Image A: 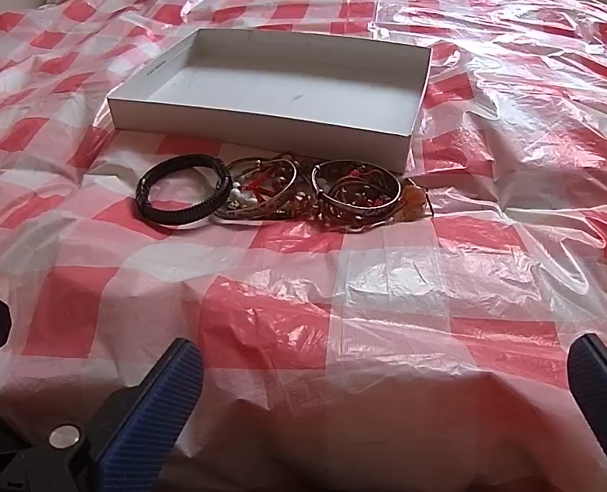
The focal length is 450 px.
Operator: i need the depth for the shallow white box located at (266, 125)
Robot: 34.7 centimeters
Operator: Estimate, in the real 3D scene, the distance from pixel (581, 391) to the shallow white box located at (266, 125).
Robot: 30.3 centimeters
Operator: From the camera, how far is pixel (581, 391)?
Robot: 9.4 centimeters
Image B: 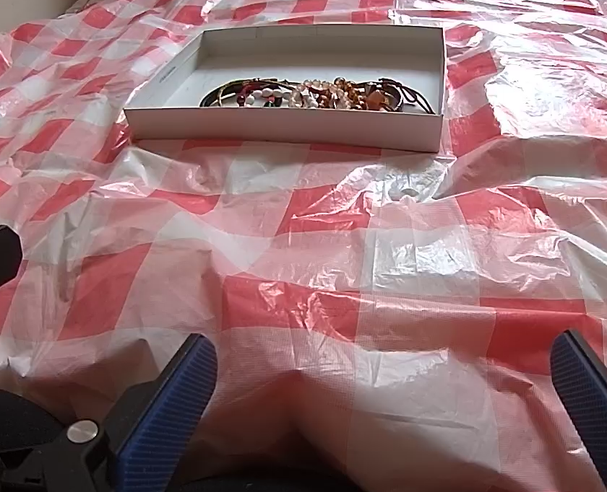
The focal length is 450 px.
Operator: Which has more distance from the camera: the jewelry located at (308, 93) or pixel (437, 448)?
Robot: the jewelry located at (308, 93)
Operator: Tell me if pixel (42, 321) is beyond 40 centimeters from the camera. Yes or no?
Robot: no
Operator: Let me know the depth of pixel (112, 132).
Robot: 42.1 centimeters
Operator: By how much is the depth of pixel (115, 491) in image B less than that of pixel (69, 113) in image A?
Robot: 35.7 centimeters
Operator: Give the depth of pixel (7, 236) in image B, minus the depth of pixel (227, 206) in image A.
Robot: -17.7 centimeters
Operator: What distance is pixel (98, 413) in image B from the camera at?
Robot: 17.9 centimeters
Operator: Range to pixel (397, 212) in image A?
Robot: 29.3 centimeters
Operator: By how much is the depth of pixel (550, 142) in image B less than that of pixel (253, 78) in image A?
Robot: 16.4 centimeters
